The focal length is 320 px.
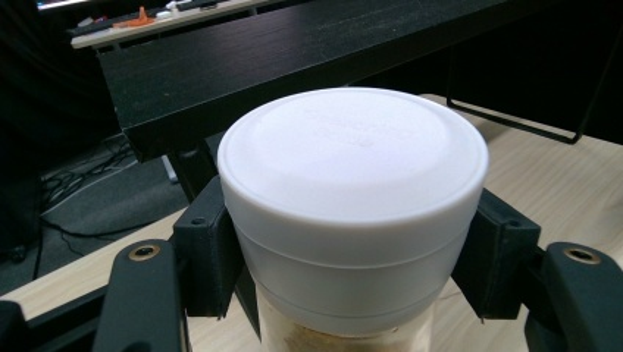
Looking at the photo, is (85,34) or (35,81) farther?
(35,81)

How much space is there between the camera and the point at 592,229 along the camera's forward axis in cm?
31.2

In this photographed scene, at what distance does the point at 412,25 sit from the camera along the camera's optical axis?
0.20 m

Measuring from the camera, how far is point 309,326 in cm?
7.2

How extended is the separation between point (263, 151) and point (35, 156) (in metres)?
2.30

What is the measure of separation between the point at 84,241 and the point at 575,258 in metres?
1.68

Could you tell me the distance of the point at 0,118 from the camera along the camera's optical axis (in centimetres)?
161.6

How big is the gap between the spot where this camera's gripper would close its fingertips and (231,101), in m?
0.07

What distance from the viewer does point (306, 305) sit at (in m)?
0.07

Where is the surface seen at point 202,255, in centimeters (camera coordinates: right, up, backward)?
(-2.5, -1.8, -7.2)

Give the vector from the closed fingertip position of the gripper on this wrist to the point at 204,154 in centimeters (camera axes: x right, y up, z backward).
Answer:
(-5.9, 1.8, -3.6)

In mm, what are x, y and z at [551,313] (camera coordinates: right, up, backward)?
(47, -27, -62)

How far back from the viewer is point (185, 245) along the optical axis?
0.07 meters

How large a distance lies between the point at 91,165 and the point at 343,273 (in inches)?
90.21

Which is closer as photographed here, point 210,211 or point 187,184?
point 210,211

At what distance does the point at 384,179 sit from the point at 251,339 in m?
0.26

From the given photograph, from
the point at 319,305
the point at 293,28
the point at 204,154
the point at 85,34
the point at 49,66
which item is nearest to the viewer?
the point at 319,305

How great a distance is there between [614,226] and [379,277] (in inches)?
15.00

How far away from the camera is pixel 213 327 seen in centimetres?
28.8

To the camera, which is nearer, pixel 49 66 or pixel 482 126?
pixel 482 126

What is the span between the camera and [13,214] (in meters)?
1.32

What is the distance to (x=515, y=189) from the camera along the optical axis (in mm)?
372

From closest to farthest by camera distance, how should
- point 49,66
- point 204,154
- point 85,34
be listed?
point 204,154 → point 85,34 → point 49,66

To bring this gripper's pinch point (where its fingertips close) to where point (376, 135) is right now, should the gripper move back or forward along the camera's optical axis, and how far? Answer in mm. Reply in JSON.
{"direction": "back", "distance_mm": 40}

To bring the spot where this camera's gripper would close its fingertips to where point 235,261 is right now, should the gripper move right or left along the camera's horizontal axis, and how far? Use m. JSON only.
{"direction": "left", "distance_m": 0.030}

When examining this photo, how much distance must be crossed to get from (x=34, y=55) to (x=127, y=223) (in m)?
1.00

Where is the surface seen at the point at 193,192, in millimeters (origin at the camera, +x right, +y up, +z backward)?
(-57, -8, -153)
